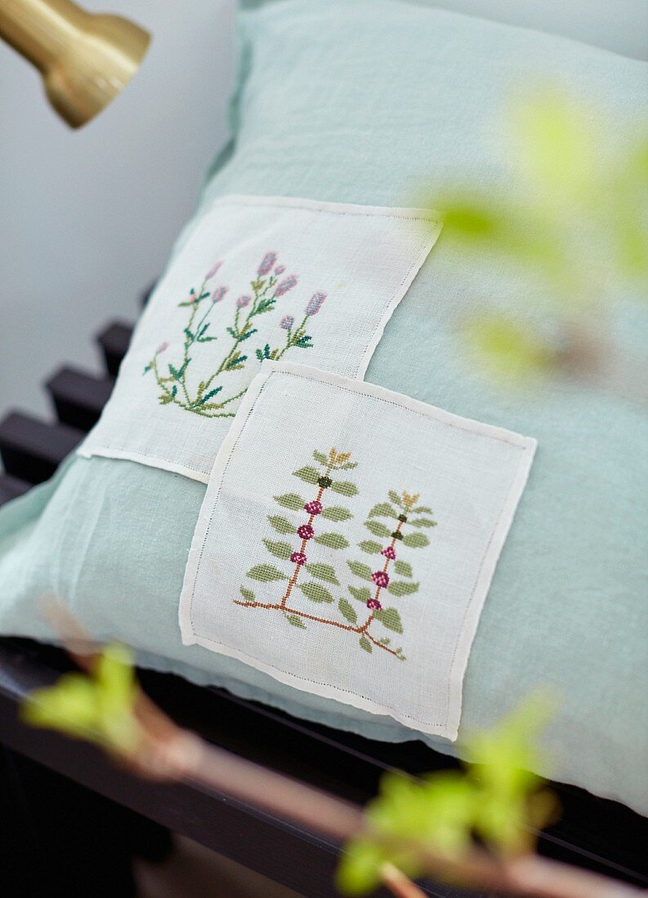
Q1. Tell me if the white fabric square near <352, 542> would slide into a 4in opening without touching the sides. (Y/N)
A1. N.

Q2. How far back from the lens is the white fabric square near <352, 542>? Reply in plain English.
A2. In camera coordinates, the white fabric square near <352, 542> has a depth of 70.4cm.

